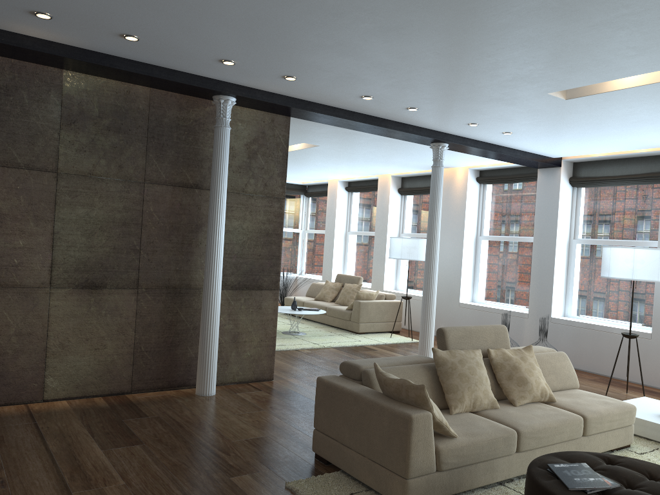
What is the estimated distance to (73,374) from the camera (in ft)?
16.8

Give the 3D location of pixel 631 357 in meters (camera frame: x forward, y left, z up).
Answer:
(7.43, -3.92, -1.43)

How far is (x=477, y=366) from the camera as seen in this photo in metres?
4.30

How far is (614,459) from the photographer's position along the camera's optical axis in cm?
347

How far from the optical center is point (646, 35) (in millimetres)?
3640

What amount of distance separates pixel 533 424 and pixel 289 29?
3227 millimetres

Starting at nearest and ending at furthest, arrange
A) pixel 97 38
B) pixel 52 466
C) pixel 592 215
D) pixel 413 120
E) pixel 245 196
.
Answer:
1. pixel 52 466
2. pixel 97 38
3. pixel 245 196
4. pixel 413 120
5. pixel 592 215

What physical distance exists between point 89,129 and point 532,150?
562 cm

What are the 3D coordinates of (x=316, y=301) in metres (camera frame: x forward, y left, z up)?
(11.28, 0.26, -1.06)

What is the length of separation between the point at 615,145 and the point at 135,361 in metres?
6.13

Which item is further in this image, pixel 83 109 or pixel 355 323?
pixel 355 323

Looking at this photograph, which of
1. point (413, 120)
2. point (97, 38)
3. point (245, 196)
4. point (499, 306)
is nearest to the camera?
point (97, 38)

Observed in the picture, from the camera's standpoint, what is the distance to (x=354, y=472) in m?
3.68

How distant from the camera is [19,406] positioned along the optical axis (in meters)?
4.84

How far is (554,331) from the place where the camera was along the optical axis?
8371 millimetres

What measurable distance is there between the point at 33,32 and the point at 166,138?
146 centimetres

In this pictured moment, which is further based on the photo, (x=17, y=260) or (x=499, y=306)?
(x=499, y=306)

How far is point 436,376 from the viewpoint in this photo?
4243 mm

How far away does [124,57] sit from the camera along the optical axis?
15.8 feet

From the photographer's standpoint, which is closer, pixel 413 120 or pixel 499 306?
pixel 413 120

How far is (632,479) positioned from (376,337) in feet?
21.4

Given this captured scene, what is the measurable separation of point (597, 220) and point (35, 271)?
7.28m

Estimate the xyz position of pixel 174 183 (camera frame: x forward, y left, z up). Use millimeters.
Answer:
(5562, 1509, 624)
